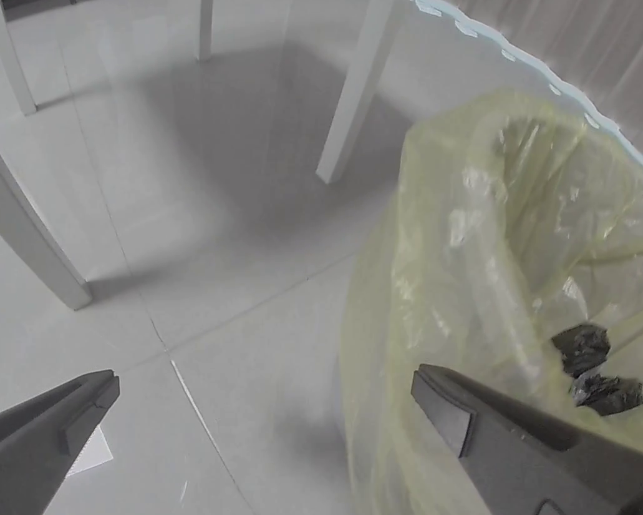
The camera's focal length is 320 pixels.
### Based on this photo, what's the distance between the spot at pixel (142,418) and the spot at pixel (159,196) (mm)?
About 243 mm

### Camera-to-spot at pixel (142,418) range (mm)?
About 236 mm

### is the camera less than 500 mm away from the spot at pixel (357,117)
Yep

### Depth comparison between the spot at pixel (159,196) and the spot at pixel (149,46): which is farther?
The spot at pixel (149,46)

